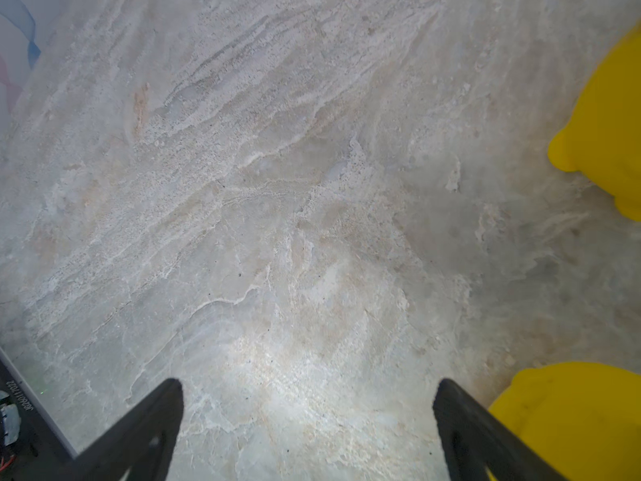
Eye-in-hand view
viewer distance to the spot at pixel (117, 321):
260 millimetres
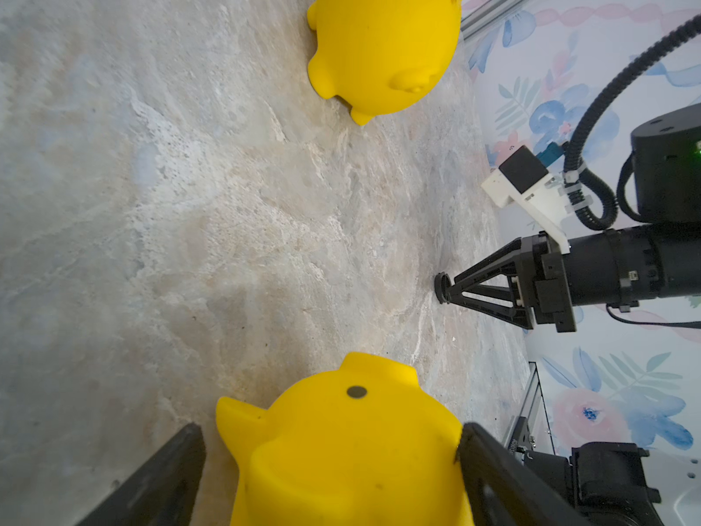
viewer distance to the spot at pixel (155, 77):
133 millimetres
